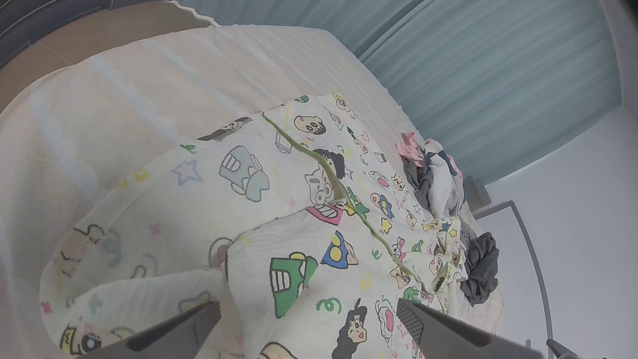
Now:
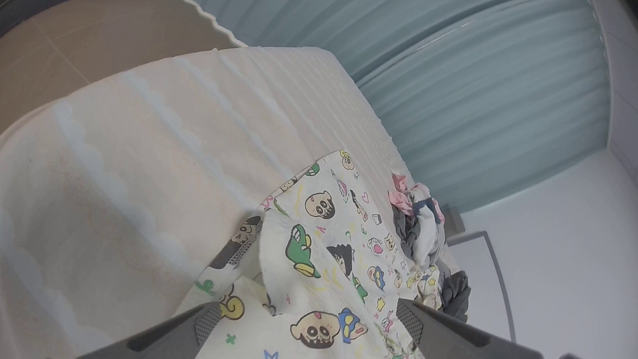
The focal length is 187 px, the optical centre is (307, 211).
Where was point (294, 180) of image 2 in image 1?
[283, 104]
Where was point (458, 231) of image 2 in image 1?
[484, 203]
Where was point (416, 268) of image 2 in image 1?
[433, 218]
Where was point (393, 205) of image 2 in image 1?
[402, 156]
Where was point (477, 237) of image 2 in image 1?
[503, 207]
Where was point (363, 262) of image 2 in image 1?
[364, 186]
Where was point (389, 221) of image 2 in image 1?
[397, 166]
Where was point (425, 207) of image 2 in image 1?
[436, 156]
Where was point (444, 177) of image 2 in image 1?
[462, 146]
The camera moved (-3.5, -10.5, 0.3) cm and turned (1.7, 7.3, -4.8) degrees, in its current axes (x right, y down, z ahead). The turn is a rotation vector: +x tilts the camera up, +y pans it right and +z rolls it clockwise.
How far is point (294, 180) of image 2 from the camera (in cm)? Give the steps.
Match in image 1: (283, 104)
Lens distortion: too large to triangulate
Depth by eye ≈ 23.4 cm
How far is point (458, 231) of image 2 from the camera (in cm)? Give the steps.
Match in image 1: (484, 203)
Lens distortion: too large to triangulate
Depth by eye ≈ 157.5 cm
